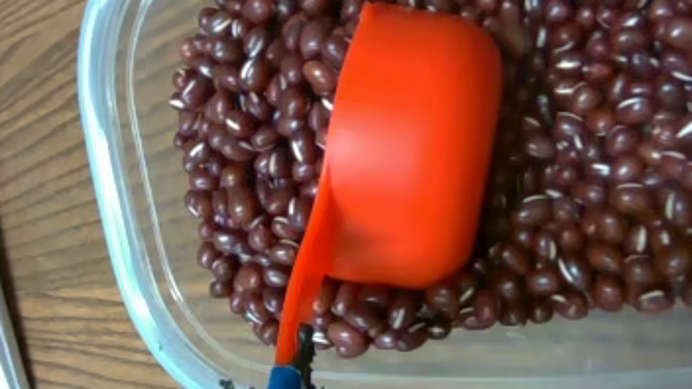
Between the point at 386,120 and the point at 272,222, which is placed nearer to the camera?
the point at 386,120

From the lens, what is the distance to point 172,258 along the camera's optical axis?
0.520 feet

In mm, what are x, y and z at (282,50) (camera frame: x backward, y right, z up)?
(-150, -15, 34)

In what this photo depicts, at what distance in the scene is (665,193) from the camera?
12.6 centimetres

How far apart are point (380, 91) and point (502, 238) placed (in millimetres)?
44

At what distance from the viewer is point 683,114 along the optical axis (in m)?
0.126

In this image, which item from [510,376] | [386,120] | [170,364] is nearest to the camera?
[386,120]

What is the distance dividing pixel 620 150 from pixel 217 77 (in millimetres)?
93

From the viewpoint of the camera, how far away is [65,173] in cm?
27.8

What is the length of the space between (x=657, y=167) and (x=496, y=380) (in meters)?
0.084

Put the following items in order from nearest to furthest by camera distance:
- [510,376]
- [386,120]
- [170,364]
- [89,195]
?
[386,120]
[170,364]
[510,376]
[89,195]

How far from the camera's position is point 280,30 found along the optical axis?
15.1cm

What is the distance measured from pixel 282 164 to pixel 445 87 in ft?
0.149

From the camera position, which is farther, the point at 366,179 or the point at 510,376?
the point at 510,376

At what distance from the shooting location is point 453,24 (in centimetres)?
13.0

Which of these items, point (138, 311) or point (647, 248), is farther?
point (138, 311)

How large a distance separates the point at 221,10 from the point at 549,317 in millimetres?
104

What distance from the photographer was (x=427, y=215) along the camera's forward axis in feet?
0.407

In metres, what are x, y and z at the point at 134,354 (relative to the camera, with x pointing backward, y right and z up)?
(-0.269, -0.091, -0.069)

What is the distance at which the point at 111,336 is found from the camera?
276 millimetres

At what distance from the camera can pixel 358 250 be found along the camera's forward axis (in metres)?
0.129

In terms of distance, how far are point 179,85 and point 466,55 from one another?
75mm

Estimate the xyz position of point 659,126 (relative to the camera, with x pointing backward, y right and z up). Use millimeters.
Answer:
(-128, 60, 13)
